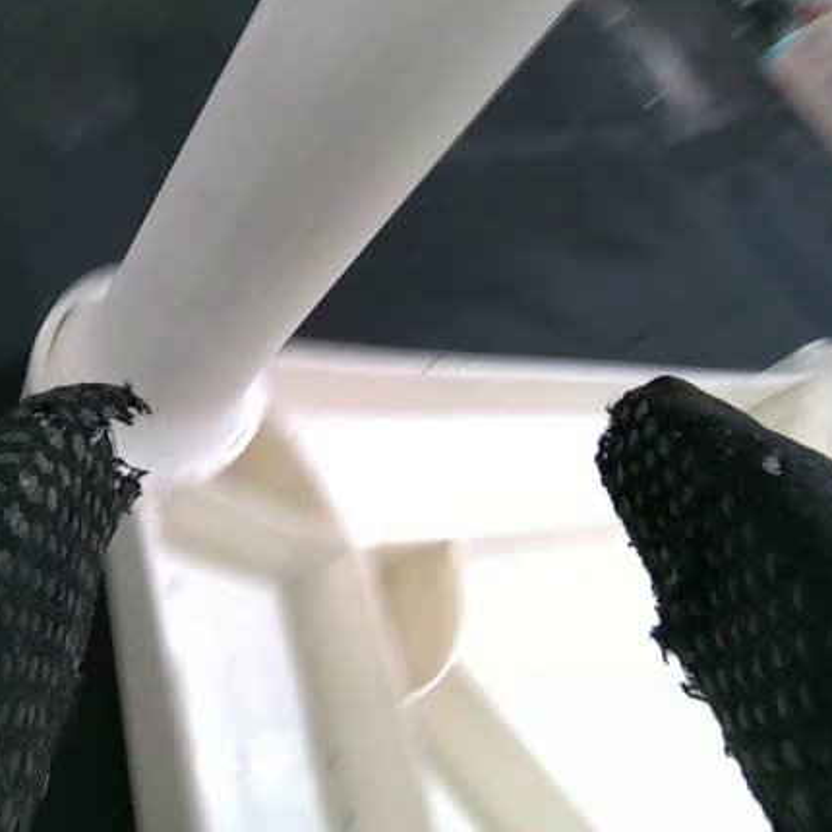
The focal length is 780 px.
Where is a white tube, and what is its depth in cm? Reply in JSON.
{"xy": [399, 10], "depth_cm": 8.4}
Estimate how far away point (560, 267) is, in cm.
32.9
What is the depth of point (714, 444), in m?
0.081
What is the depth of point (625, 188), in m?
0.390
